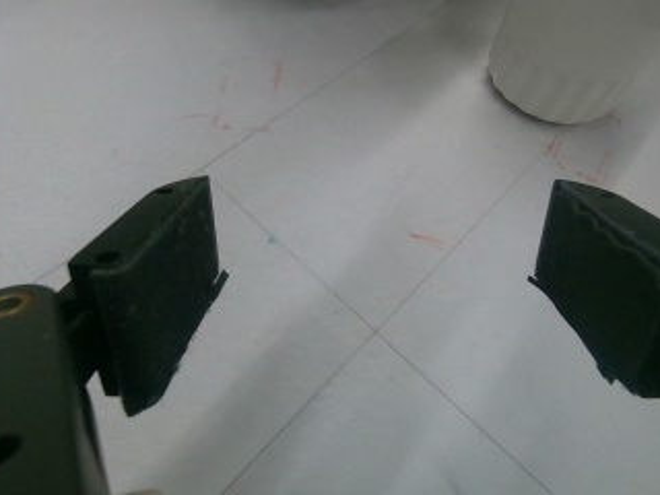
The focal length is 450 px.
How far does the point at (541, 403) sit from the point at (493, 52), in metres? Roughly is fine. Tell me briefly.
The real-world distance between the point at (493, 52) and the point at (541, 403) is approximately 0.15m.
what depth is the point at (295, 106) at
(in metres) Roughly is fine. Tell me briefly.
The distance between the lens and the point at (295, 106) is 0.20m.
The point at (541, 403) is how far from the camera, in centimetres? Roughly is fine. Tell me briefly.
The range from the camera to the point at (541, 403) is 14cm.
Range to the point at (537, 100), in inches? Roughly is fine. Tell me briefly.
The point at (537, 100) sits 7in from the camera.
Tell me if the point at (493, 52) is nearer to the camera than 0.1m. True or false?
False.
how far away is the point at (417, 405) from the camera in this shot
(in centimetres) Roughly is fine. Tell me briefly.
The distance between the lens and the point at (417, 405) is 14cm.
